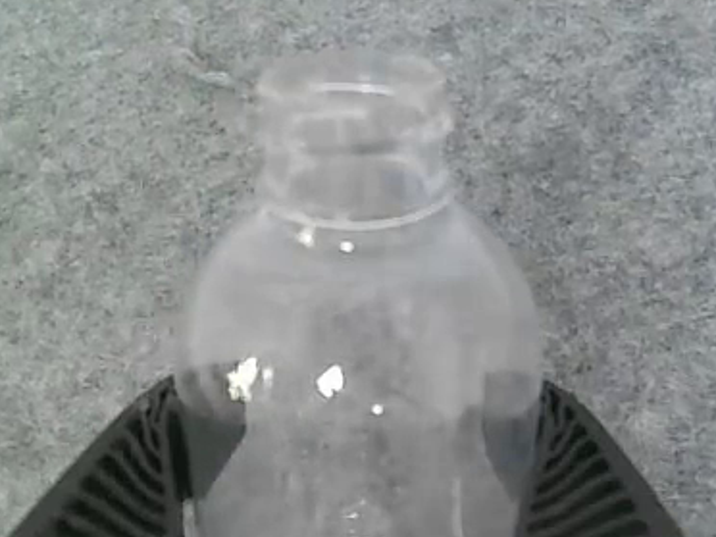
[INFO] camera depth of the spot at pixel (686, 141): 0.261m
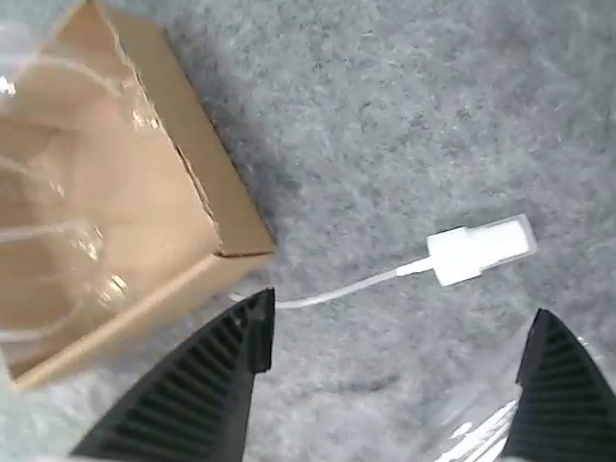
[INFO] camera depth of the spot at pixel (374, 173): 0.294m
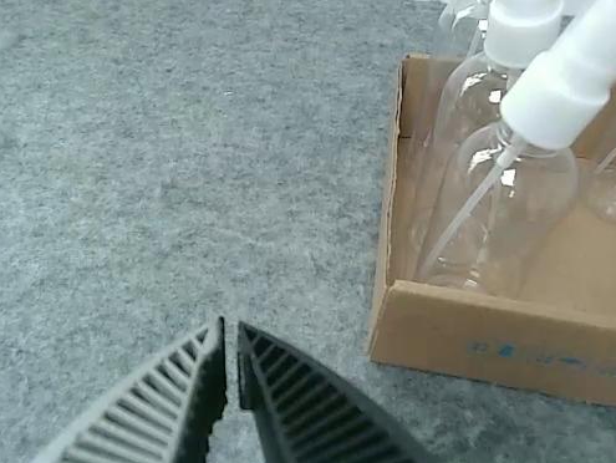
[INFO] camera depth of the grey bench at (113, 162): 0.343m
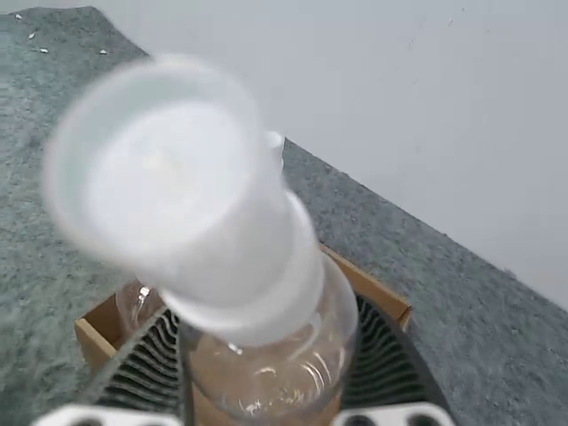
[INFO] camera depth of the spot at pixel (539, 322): 0.403m
